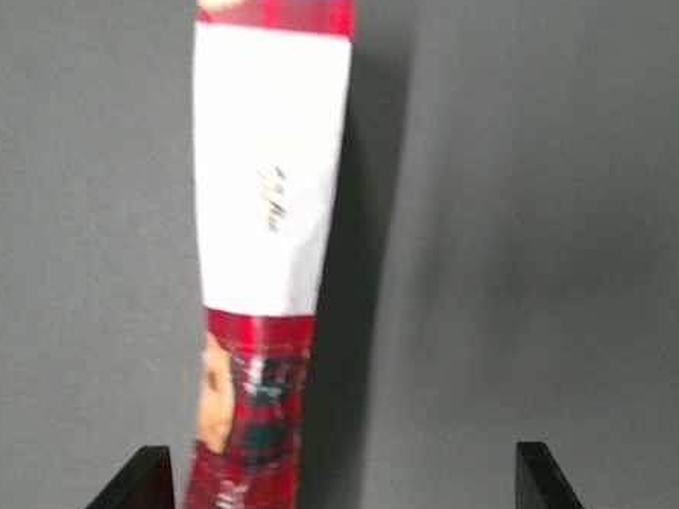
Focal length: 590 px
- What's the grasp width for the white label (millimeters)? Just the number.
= 38
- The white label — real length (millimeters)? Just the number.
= 74
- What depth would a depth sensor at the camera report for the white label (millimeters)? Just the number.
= 153
